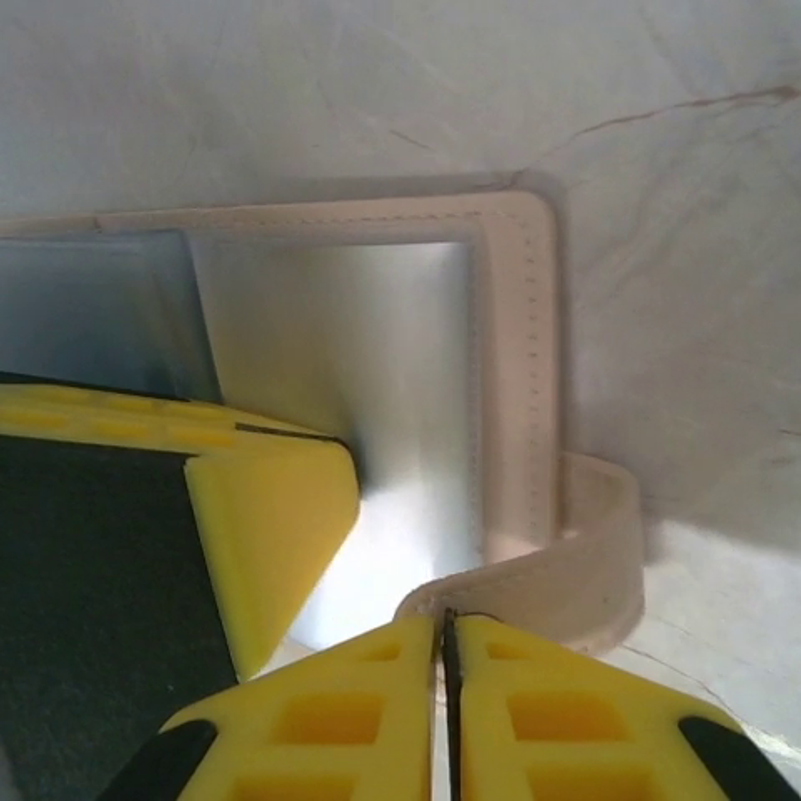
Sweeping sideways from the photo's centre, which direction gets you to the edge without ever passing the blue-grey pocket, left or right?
right

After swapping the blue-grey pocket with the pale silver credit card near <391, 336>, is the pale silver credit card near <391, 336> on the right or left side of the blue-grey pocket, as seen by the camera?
left

